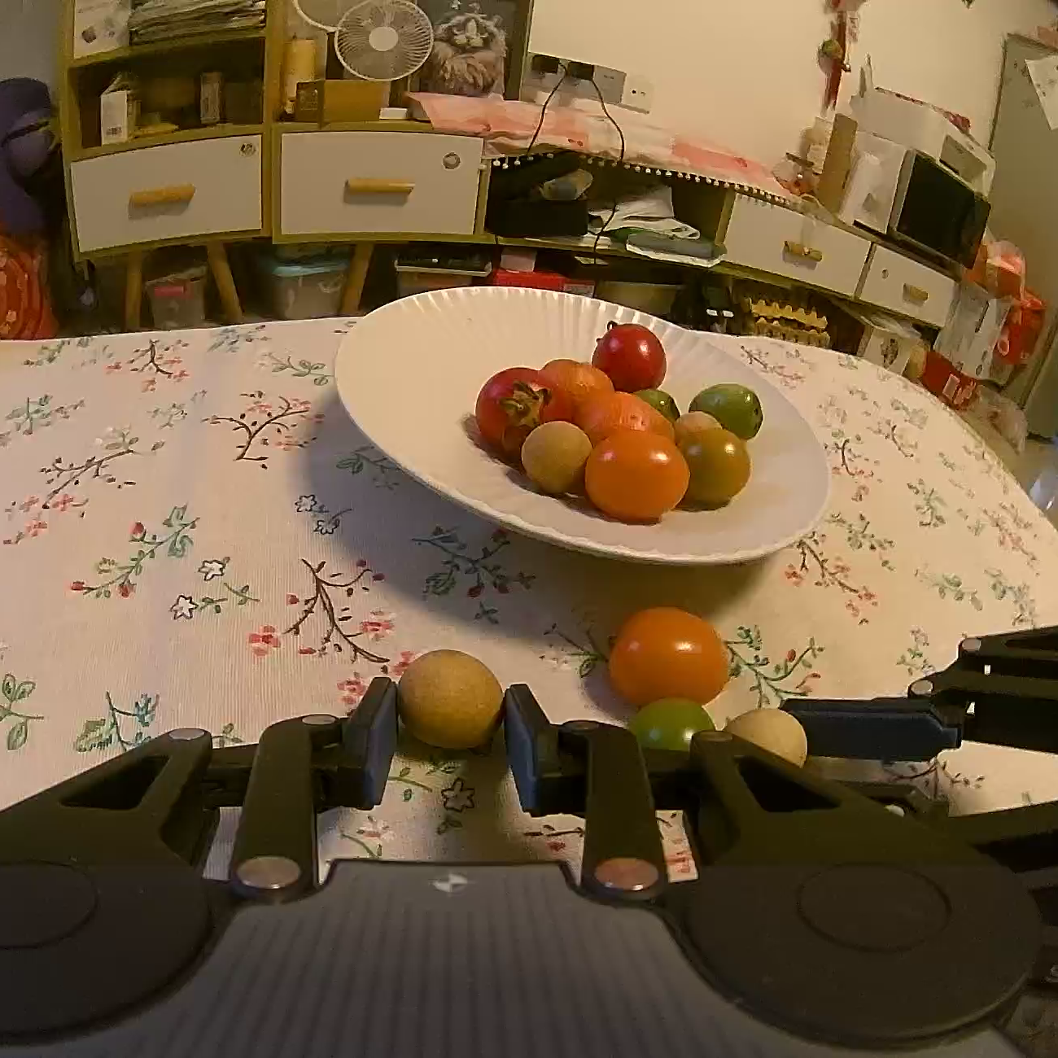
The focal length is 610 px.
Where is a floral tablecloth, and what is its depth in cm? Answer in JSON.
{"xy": [60, 521], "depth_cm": 20.6}
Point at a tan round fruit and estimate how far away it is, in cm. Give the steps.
Pixel: (450, 710)
Endpoints: (441, 748), (458, 651)
Span in the image = √((458 - 441)² + (748 - 651)²) = 98 px
Physical span ≈ 2.5 cm
Depth = focal length × physical span / span in the image = 610 × 2.5 / 98 = 15.6 cm
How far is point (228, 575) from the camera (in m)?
0.198
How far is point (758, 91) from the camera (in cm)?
104.7
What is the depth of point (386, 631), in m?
0.190
